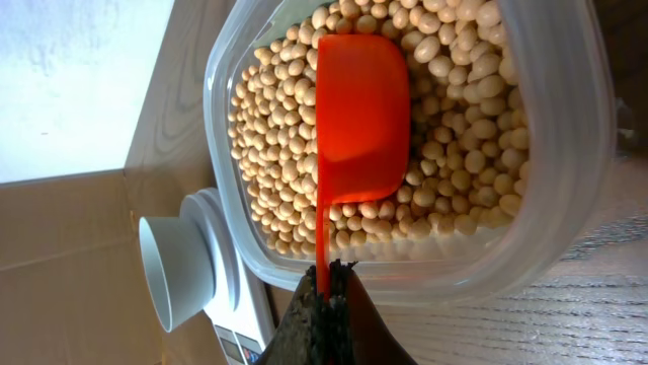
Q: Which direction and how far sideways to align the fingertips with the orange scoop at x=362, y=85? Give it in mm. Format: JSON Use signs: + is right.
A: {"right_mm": 13}
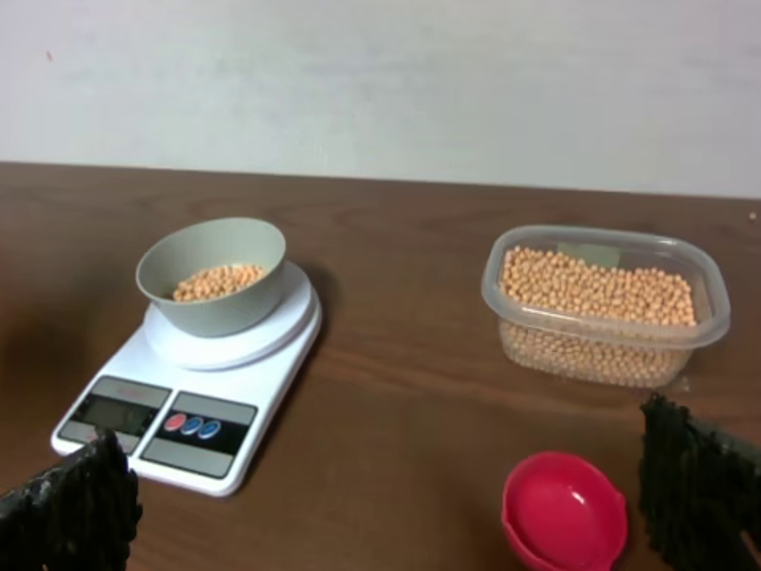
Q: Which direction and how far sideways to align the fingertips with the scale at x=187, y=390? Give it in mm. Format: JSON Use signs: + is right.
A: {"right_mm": -138}
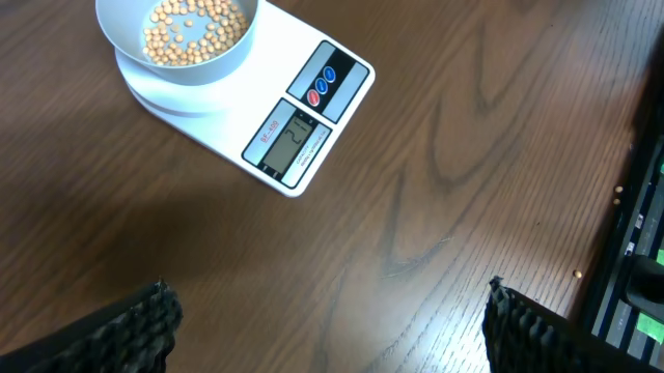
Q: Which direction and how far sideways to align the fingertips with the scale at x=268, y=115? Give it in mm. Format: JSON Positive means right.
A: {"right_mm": -59}
